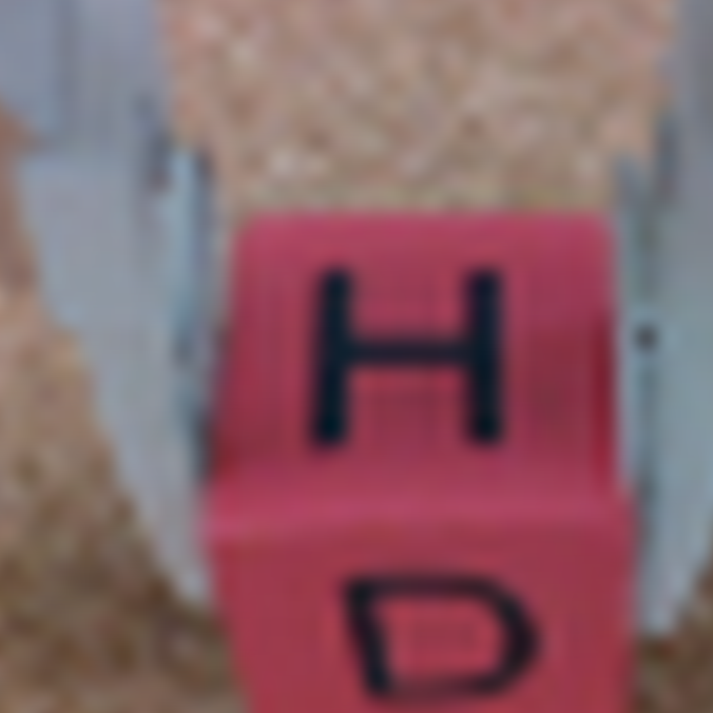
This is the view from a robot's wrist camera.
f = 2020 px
Would you say the surface at <9, 664> or the pink block near <433, 491> is farther from the camera? The surface at <9, 664>.
